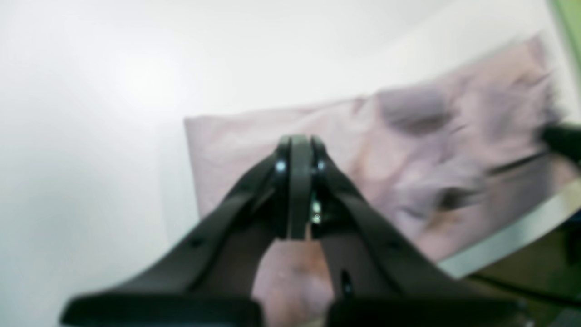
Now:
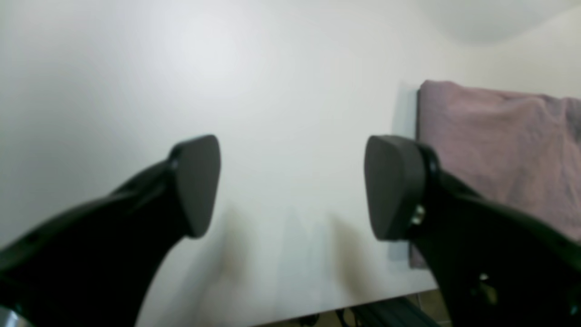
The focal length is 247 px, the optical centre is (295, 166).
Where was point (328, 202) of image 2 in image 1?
hidden
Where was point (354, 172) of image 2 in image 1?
hidden
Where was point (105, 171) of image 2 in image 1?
out of view
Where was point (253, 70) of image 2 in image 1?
[62, 128]
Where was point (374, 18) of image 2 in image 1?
[214, 46]
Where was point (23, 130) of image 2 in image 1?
out of view
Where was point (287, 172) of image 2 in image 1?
[126, 241]
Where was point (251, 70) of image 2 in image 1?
[59, 129]
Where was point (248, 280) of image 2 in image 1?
out of view
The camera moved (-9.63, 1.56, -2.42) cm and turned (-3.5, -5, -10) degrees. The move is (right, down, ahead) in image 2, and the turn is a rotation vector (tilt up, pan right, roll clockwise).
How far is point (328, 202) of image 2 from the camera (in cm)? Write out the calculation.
In image 1: hidden, so can't triangulate
Depth by eye ~ 20.5 cm
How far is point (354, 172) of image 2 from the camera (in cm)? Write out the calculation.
In image 1: hidden, so can't triangulate
Depth by eye ~ 20.9 cm
